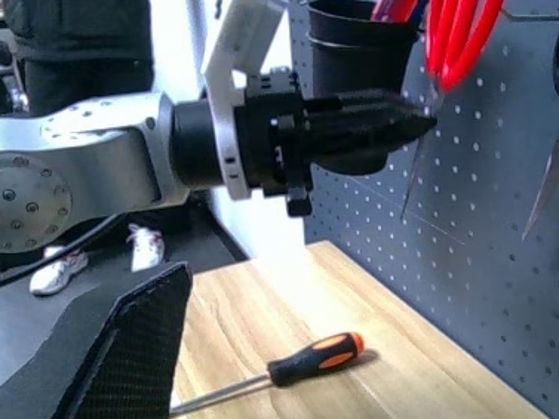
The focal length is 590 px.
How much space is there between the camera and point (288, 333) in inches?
21.82

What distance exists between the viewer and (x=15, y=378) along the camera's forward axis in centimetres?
6.8

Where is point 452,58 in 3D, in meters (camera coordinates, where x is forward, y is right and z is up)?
(0.292, 0.088, 0.077)

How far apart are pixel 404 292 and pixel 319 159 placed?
0.328 meters

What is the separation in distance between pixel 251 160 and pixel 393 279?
13.98 inches

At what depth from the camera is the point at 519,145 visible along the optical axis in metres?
0.384

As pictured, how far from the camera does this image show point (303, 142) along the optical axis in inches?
11.96

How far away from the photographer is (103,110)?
31.1cm

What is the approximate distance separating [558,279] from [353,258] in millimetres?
332

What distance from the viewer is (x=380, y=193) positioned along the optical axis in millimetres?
603

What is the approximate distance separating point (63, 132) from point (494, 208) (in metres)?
0.301

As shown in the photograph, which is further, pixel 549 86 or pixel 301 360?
pixel 301 360

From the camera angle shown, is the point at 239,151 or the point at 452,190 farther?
the point at 452,190

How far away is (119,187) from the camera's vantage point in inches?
11.93

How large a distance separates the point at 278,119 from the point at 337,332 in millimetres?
302

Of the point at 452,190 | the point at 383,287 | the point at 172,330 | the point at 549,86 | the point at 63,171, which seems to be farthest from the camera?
the point at 383,287

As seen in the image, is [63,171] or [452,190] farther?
[452,190]

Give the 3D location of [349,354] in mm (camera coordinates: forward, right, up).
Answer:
(493, 60, -125)

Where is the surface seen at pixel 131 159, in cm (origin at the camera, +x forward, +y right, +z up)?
(30.1, -7.3, 2.5)

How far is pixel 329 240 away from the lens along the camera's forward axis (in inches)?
29.76

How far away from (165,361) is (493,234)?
39.9 centimetres

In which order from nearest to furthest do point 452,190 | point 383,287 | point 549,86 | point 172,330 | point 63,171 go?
point 172,330 → point 63,171 → point 549,86 → point 452,190 → point 383,287

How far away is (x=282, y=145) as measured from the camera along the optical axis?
0.302 m
